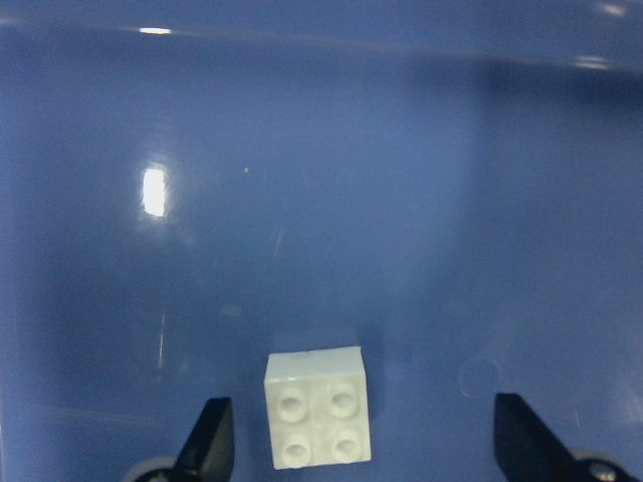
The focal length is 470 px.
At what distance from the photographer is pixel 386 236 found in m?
0.158

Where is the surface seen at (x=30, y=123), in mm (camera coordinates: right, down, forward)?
(-94, -38, 148)

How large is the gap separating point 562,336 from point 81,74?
18.4cm

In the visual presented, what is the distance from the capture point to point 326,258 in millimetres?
159

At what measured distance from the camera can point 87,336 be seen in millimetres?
162

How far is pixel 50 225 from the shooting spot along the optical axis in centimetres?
15.4

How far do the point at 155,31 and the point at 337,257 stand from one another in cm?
9.1

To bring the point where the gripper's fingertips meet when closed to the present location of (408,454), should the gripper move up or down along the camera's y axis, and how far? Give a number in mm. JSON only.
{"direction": "down", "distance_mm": 21}

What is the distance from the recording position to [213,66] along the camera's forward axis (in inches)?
5.76

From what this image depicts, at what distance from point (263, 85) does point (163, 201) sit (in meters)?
0.050

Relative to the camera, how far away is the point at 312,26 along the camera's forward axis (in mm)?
141

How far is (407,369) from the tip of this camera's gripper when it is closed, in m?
0.022

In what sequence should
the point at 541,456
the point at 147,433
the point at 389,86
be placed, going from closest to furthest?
the point at 541,456
the point at 389,86
the point at 147,433

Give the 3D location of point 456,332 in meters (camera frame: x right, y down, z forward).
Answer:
(0.047, 0.032, 0.164)

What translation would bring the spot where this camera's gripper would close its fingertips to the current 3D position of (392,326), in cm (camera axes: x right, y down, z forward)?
(1.1, -2.8, 0.3)

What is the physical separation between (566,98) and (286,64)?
9.0cm

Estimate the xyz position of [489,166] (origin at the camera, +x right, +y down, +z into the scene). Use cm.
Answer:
(5.5, -2.5, 15.4)

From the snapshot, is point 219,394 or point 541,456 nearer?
point 541,456

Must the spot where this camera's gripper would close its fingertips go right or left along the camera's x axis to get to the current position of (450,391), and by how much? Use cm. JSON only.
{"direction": "right", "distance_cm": 3.3}

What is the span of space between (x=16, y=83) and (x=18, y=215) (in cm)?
4.2

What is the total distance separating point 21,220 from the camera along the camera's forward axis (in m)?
0.154

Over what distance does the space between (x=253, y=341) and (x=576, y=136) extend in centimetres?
12.9

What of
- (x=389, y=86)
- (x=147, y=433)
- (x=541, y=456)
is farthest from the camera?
(x=147, y=433)

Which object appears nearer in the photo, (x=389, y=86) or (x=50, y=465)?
(x=389, y=86)

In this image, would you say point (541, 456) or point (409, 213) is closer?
point (541, 456)

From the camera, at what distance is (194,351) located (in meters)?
0.164

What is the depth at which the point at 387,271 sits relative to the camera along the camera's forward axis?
0.160 meters
